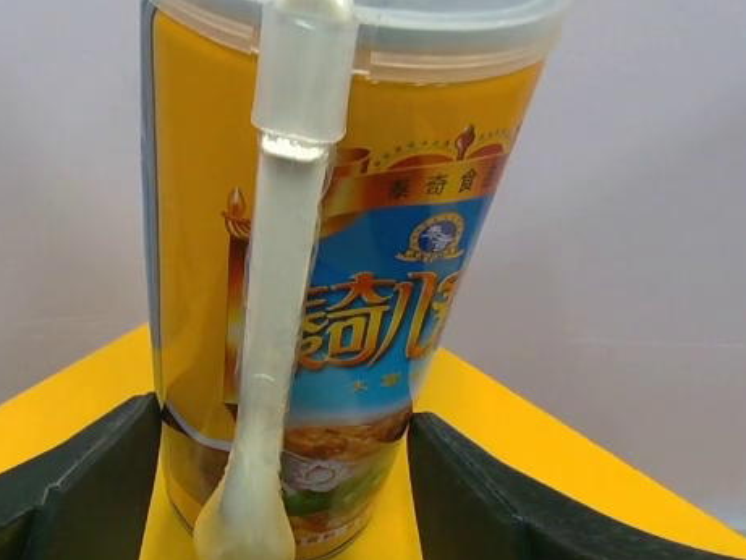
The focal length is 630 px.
To line the gripper up with the tall can, it needs to move 2.2 centimeters to the right.
The tall can lies at roughly 7.7 centimeters from the camera.
